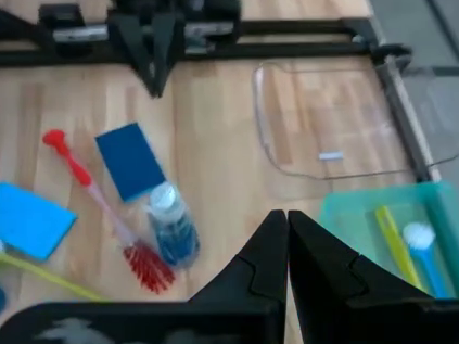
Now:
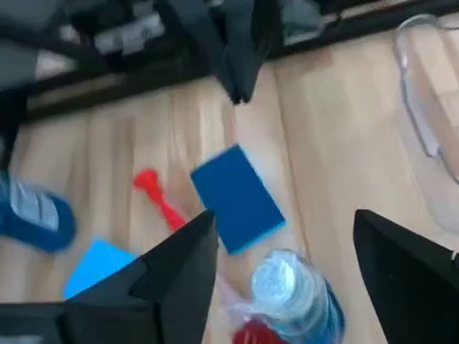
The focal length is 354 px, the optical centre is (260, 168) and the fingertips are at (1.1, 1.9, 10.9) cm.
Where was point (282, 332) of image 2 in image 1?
[163, 233]
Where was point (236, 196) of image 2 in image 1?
[131, 160]
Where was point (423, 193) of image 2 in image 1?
[261, 173]
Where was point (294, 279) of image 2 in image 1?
[174, 197]
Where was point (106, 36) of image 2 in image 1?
[62, 31]
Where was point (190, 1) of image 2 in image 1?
[134, 30]
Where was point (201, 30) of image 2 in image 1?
[137, 49]
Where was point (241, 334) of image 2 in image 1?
[129, 248]
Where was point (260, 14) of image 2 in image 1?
[177, 48]
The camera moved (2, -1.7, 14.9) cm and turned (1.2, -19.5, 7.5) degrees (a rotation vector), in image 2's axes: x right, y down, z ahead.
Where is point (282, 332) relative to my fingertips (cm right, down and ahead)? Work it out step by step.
In image 1: (163, 233)
Lens distortion: small
Without the rotation = (163, 233) rotated by (-1.2, 19.5, -7.5) degrees = (295, 243)
Disparity in y = 243 − 332 = -89 px
Pixels from centre = 243 − 168 = 75 px
Depth = (focal length × move down − pixels from centre × move ahead) / disparity = (354 × (-1.7) − 75 × 14.9) / (-89) = (-601.8 − 1117.5) / (-89) = -1719.3 / (-89) = 19.3 cm
Right of the camera = (x − centre x) × depth / focal length = (282 − 260) × 19.3 / 354 = 1.2 cm
Down from the camera = (y − centre y) × depth / focal length = (332 − 168) × 19.3 / 354 = 8.9 cm
Offset = (right, down, depth) − fingertips = (1.2, 8.9, 19.3) − (1.1, 1.9, 10.9) = (0.1, 7.0, 8.4) cm
Between the fingers? no
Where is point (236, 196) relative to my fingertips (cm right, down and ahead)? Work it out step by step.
In image 1: (131, 160)
Lens distortion: small
Without the rotation = (131, 160) rotated by (-1.2, 19.5, -7.5) degrees = (257, 176)
Disparity in x = 257 − 236 = 21 px
Pixels from centre = 257 − 260 = -3 px
Depth = (focal length × move right − pixels from centre × move ahead) / disparity = (354 × 2 − (-3) × 14.9) / 21 = (708 − (-44.7)) / 21 = 752.7 / 21 = 35.8 cm
Right of the camera = (x − centre x) × depth / focal length = (236 − 260) × 35.8 / 354 = -2.4 cm
Down from the camera = (y − centre y) × depth / focal length = (196 − 168) × 35.8 / 354 = 2.8 cm
Offset = (right, down, depth) − fingertips = (-2.4, 2.8, 35.8) − (1.1, 1.9, 10.9) = (-3.5, 0.9, 24.9) cm
Between the fingers? no
